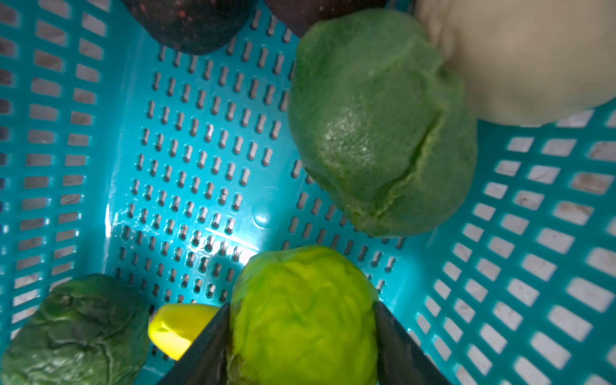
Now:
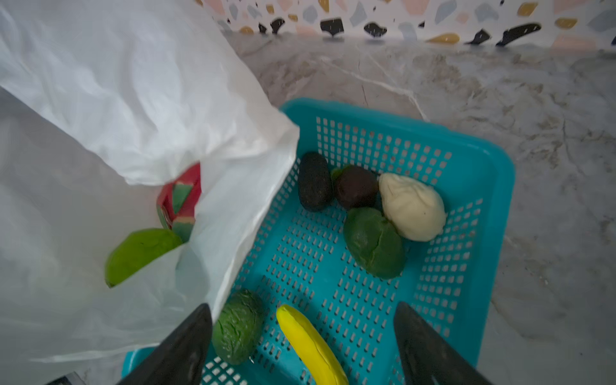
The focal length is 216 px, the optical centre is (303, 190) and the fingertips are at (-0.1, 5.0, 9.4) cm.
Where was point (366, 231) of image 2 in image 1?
[376, 115]
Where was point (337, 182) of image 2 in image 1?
out of view
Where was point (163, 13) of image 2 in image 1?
out of view
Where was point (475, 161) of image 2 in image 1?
out of view
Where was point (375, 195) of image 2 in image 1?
out of view
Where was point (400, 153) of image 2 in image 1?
out of view
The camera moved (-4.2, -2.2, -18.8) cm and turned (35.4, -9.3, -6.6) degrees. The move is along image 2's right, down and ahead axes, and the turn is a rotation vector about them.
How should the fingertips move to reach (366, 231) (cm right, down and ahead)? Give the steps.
Match in image 1: (376, 115)
Lens distortion: small
Corrected for the turn = (376, 115) rotated by (-35.4, 9.3, 6.6) degrees = (419, 265)
Parallax in x = 419 − 366 = 53 px
Pixels from centre = 419 − 303 = 116 px
Depth = (focal length × move right − pixels from centre × move ahead) ÷ parallax = (216 × (-4.2) − 116 × (-18.8)) ÷ 53 = (-907.2 − (-2180.8)) ÷ 53 = 1273.6 ÷ 53 = 24.0 cm
Right of the camera ≈ 7.1 cm
Down from the camera ≈ 4.3 cm
From the fingertips = (right, down, depth) − fingertips = (7.1, 4.3, 24.0) − (-0.1, 5.0, 9.4) = (7.2, -0.7, 14.6) cm
Between the fingers? no
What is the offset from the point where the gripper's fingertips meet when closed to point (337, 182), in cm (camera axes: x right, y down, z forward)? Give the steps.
Match in image 1: out of view, so can't triangulate
Depth by eye ≈ 29.7 cm
Right of the camera = (x − centre x) × depth ÷ focal length = (337 − 303) × 29.7 ÷ 216 = 4.7 cm
Down from the camera = (y − centre y) × depth ÷ focal length = (182 − 190) × 29.7 ÷ 216 = -1.1 cm
From the fingertips = (right, down, depth) − fingertips = (4.7, -1.1, 29.7) − (-0.1, 5.0, 9.4) = (4.8, -6.1, 20.3) cm
Between the fingers? no
